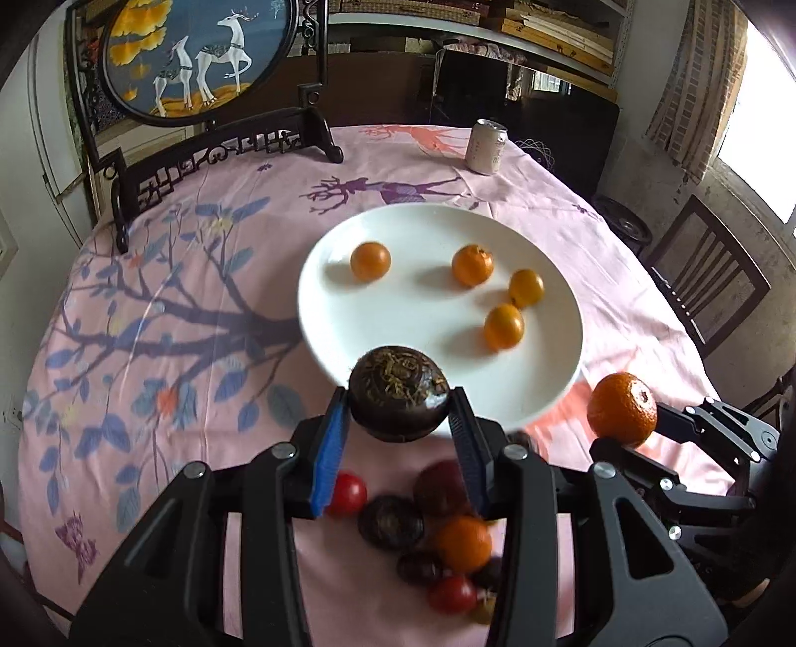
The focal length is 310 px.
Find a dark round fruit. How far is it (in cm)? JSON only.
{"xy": [398, 398], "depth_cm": 10.7}
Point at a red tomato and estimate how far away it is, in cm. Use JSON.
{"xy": [348, 493], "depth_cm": 16.0}
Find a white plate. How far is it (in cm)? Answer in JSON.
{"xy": [348, 298], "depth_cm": 27.1}
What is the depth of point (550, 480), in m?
0.063
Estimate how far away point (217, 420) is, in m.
0.195
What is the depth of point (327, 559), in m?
0.148
